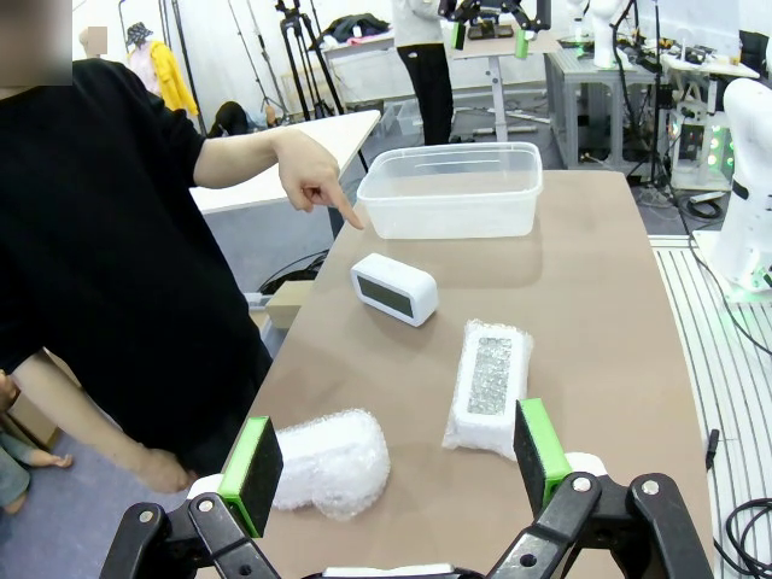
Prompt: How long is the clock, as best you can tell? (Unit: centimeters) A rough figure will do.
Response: 14cm

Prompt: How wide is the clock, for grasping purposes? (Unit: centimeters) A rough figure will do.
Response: 8cm

